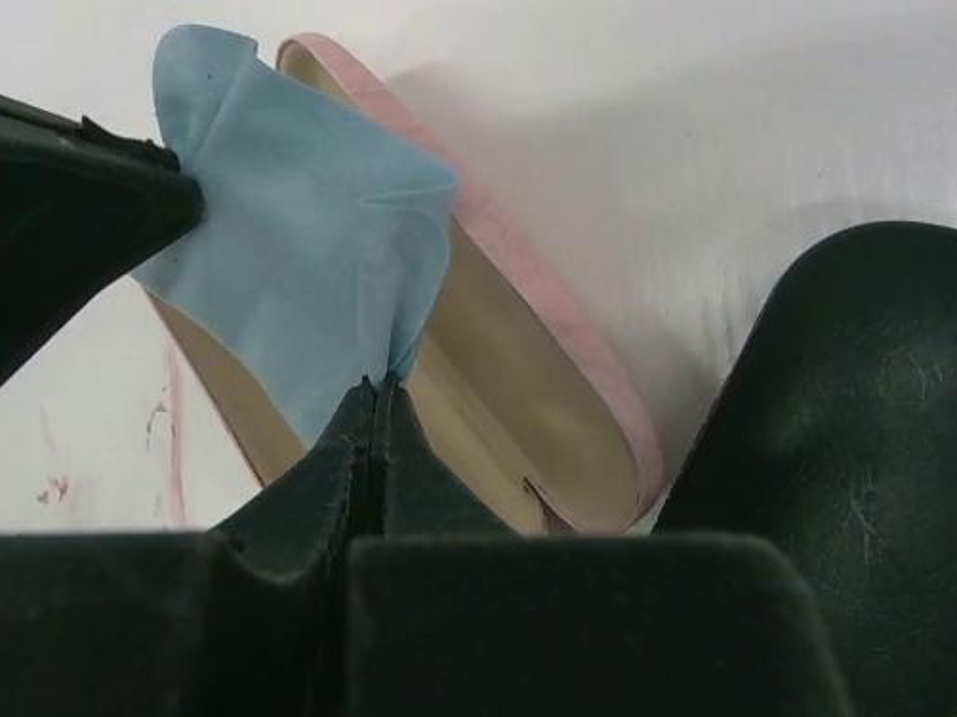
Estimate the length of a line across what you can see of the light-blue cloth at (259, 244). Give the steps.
Actual size ≈ 6.0 cm
Opposite edges: (206, 326), (348, 109)
Size in the image = √((348 − 206)² + (326 − 109)²) = 259 px
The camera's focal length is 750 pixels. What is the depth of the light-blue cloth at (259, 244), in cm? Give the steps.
Depth = focal length × actual size ÷ size in the image = 750 × 6.0 ÷ 259 = 17.4 cm
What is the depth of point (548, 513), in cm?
19.8
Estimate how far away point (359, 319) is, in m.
0.151
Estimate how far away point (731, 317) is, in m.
0.184
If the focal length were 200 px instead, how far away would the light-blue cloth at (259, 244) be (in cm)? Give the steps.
Depth = focal length × actual size ÷ size in the image = 200 × 6.0 ÷ 259 = 4.6 cm
